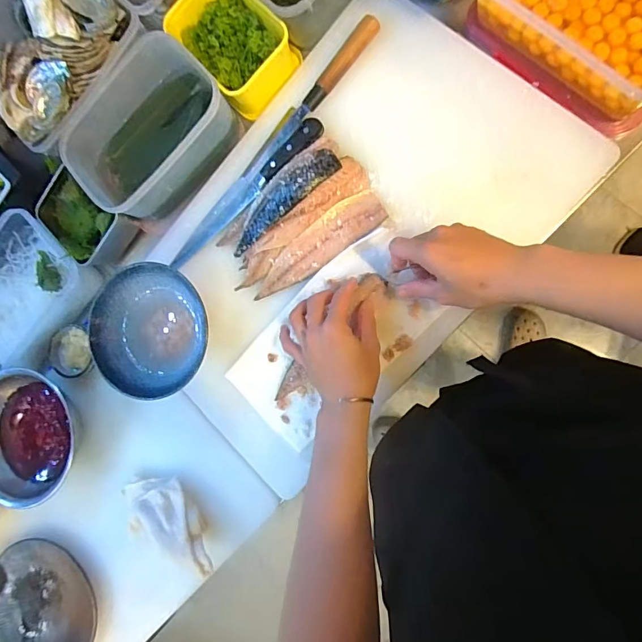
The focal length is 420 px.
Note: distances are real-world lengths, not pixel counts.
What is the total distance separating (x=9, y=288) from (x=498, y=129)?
744mm

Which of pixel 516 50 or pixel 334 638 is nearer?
pixel 334 638

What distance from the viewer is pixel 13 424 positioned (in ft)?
2.14

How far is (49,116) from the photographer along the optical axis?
1.993 ft

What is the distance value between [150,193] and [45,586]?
621 mm

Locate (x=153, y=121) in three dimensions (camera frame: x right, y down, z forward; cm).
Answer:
(-24.1, -28.7, 60.8)

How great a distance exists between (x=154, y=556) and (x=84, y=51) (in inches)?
30.82

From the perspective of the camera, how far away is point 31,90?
1.990ft

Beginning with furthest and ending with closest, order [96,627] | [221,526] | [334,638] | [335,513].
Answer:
1. [96,627]
2. [221,526]
3. [335,513]
4. [334,638]

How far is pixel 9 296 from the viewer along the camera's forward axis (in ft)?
2.19

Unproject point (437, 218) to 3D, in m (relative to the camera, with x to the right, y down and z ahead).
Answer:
(0.147, -0.129, 0.533)

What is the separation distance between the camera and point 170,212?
627 mm

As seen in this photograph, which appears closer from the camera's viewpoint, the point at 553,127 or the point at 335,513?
the point at 335,513

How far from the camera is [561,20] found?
1.578ft

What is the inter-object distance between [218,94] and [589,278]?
47.8 centimetres

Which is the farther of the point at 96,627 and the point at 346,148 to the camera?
the point at 96,627

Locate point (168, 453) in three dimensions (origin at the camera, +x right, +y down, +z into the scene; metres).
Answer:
(-0.221, 0.192, 0.612)

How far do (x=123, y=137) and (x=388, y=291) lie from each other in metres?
0.43

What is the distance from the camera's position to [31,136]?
624 mm

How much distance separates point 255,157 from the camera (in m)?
0.59

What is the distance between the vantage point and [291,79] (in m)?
0.58

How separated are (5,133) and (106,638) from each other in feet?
2.66

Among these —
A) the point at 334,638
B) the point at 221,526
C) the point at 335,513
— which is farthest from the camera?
the point at 221,526
